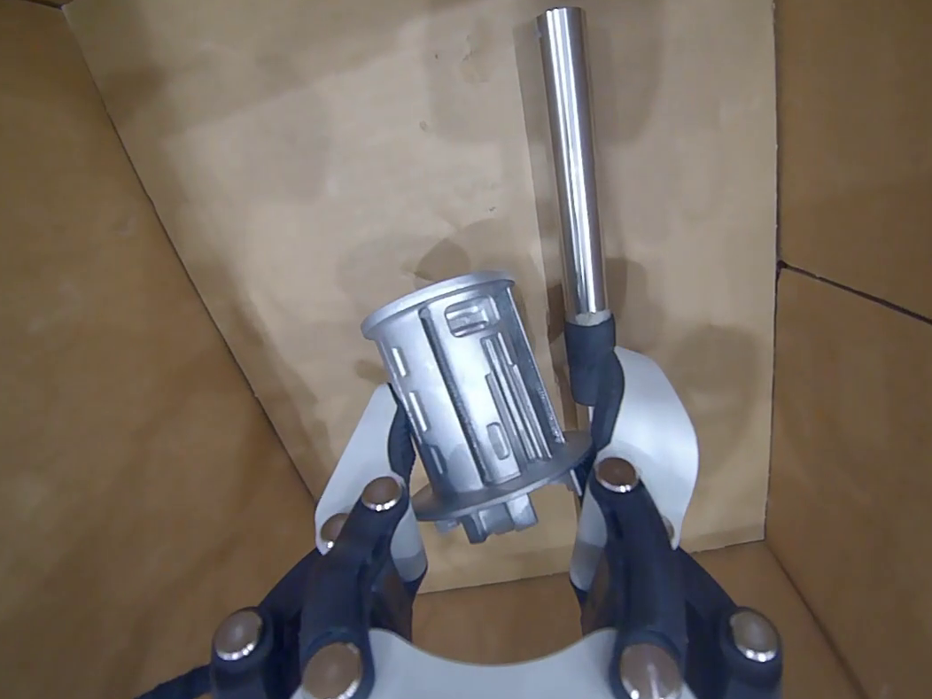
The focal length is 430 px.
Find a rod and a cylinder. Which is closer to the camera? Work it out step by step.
Rod: at (570, 160), depth: about 12.9 cm
Cylinder: at (467, 376), depth: about 10.6 cm
Compare the depths: 10.6 < 12.9
Closer: cylinder
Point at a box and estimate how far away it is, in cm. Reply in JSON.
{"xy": [889, 160], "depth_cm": 9.1}
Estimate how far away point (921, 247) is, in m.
0.09
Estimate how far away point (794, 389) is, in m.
0.16
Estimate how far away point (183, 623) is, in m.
0.13
